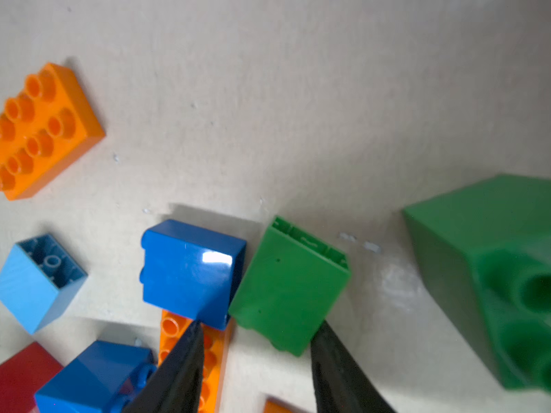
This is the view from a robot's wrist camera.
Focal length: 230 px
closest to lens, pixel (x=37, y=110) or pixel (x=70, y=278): pixel (x=37, y=110)
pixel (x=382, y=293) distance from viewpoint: 9.2cm
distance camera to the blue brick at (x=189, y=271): 8.4cm
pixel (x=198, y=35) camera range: 8.3cm
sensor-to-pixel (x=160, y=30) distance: 8.4cm
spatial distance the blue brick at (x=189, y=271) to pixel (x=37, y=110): 9.2cm
